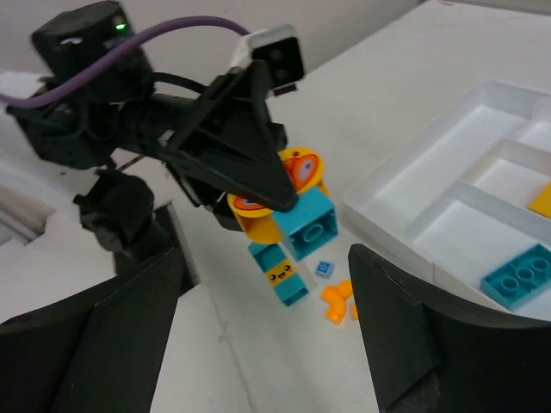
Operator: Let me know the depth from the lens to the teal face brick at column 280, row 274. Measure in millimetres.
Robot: 373
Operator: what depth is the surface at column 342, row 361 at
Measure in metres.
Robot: 0.328
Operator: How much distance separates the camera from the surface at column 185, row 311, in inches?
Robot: 17.0
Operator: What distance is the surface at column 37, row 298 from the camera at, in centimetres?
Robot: 56.2
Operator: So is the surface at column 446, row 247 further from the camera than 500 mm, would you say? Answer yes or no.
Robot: no
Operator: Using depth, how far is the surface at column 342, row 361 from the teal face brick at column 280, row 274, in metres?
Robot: 0.107
